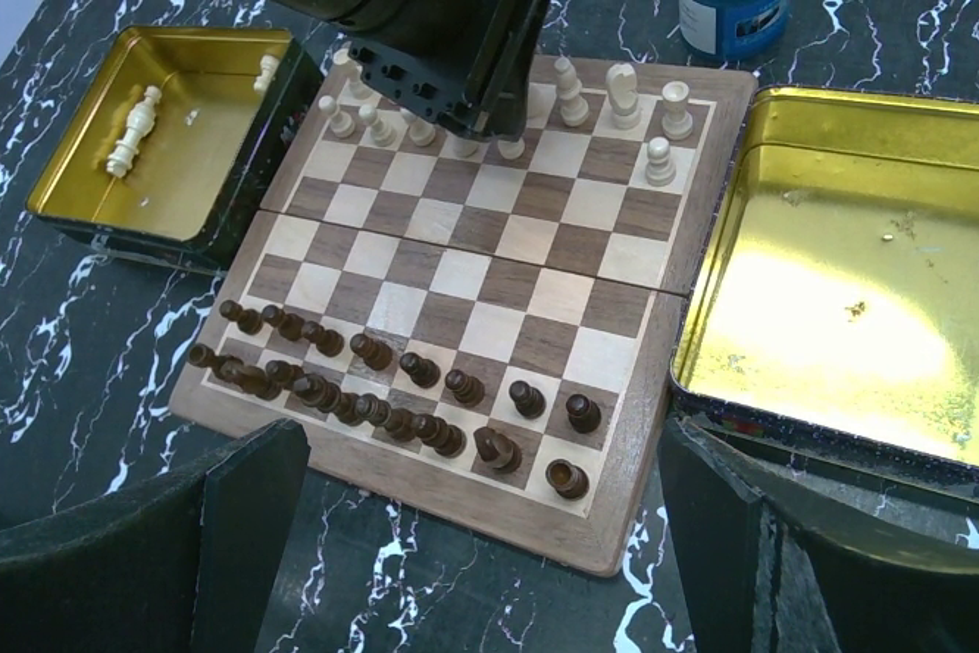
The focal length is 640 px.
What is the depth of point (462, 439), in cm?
33.1
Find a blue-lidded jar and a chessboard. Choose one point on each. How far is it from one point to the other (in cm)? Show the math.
Blue-lidded jar: at (728, 28), depth: about 36.9 cm
Chessboard: at (507, 265), depth: about 35.8 cm
Difference across the image: about 19.0 cm
Depth difference = 36.9 - 35.8 = 1.1 cm
Total distance = sqrt(difference across the image^2 + depth difference^2) = sqrt(19.0^2 + 1.1^2) = 19.0 cm
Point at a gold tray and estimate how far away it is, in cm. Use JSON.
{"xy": [910, 312], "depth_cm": 31.3}
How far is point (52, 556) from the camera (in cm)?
6.8
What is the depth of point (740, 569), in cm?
9.9
